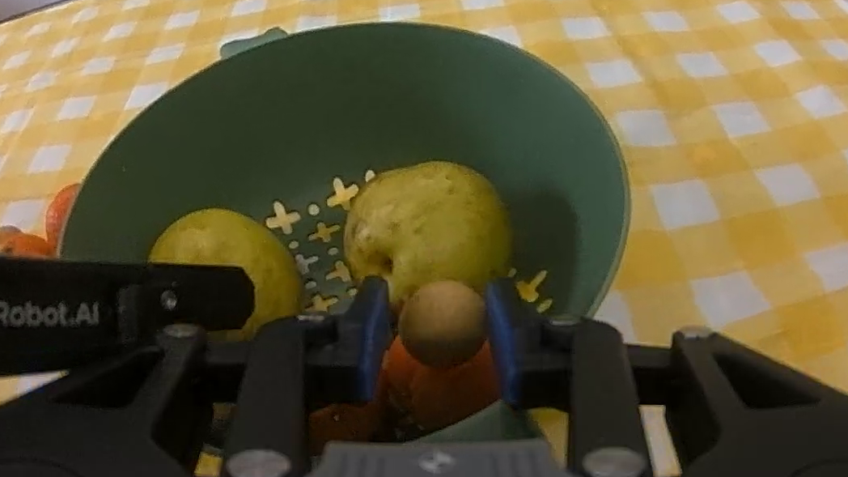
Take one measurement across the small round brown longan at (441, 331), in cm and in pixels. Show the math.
True size ≈ 2.0 cm
Opposite edges: (439, 281), (443, 368)
Apparent size = √((443 − 439)² + (368 − 281)²) = 87 px
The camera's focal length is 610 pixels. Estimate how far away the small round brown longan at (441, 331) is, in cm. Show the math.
Distance from the camera = focal length × true size ÷ apparent size = 610 × 2.0 ÷ 87 = 14.0 cm
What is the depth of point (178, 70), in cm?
42.1
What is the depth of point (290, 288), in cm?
21.8
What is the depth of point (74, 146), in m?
0.36
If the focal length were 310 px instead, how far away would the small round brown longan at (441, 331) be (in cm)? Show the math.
Distance from the camera = focal length × true size ÷ apparent size = 310 × 2.0 ÷ 87 = 7.1 cm
